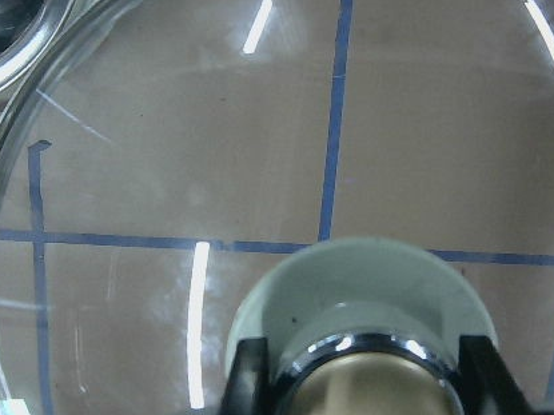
the lid at pixel (311,78) offset left or right: Left by 1.7 cm
up-down alignment to the lid at pixel (311,78), tool frame: Up by 7.6 cm
axial distance tip to the lid at pixel (311,78): 35.0 cm
